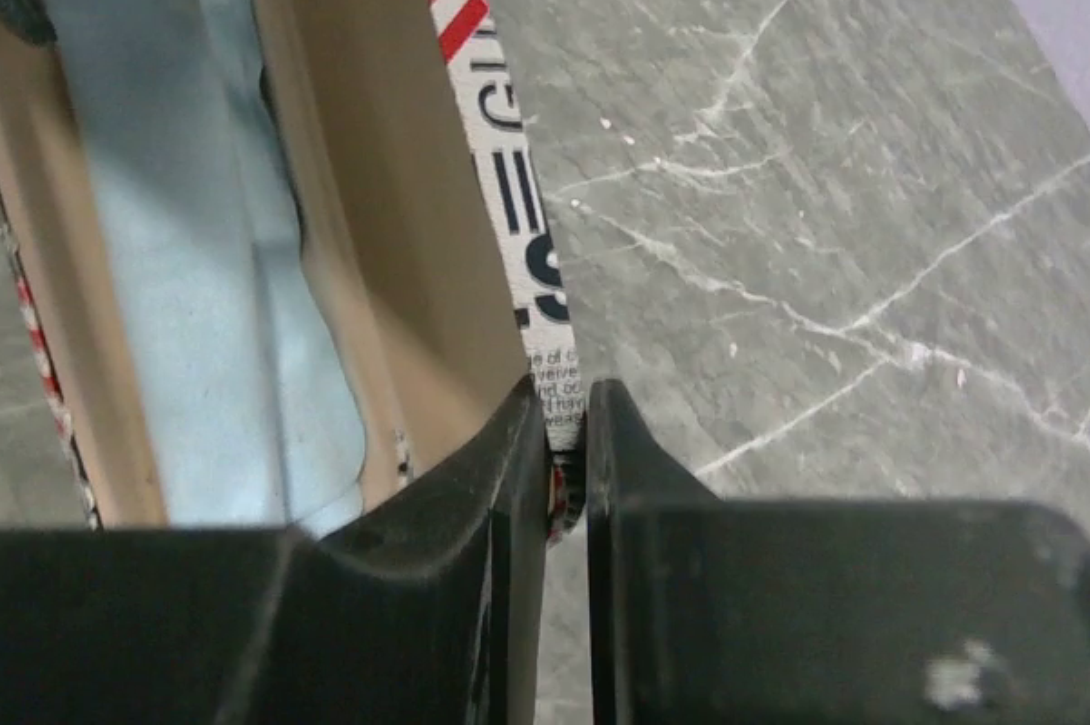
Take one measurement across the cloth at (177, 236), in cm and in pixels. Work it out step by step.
Physical size: about 3.7 cm
Edge pixels: (109, 253), (296, 209)
Size in the image = sqrt((296 - 109)^2 + (253 - 209)^2) = 192 px
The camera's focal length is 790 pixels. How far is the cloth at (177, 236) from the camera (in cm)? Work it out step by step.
Depth = focal length * physical size / size in the image = 790 * 3.7 / 192 = 15.2 cm
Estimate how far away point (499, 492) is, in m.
0.087
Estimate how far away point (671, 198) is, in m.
0.290
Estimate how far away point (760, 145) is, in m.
0.324
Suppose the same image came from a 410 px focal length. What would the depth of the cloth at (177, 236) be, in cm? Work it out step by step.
Depth = focal length * physical size / size in the image = 410 * 3.7 / 192 = 7.9 cm
